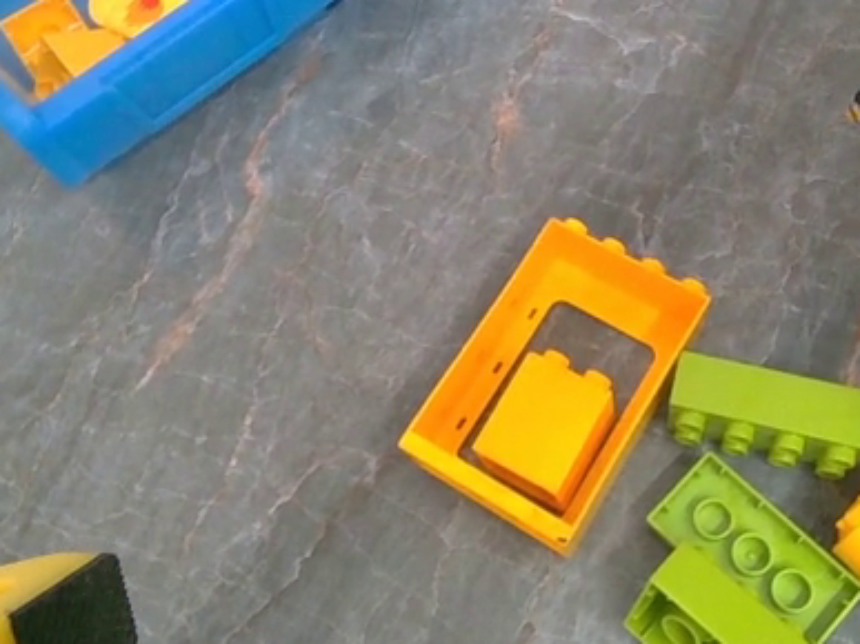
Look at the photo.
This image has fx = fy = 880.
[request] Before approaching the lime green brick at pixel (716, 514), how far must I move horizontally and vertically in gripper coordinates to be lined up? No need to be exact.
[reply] Right: 0.05 meters and down: 0.13 meters.
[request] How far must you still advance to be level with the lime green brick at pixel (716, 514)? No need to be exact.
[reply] Roughly 0.16 meters.
